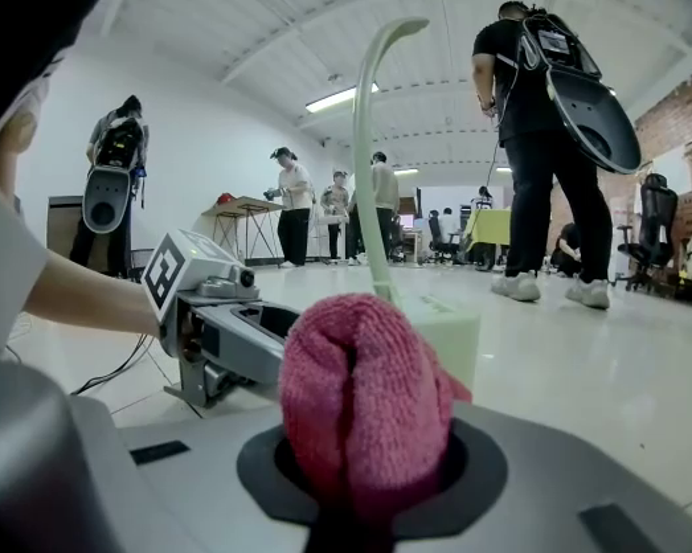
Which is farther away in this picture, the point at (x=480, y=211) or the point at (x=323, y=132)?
The point at (x=323, y=132).
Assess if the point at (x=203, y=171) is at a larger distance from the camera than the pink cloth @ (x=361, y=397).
Yes.
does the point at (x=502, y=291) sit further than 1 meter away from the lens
No.
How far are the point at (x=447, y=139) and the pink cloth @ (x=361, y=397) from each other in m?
Somewhere around 5.46 meters.
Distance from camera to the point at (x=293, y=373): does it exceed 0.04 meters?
Yes.
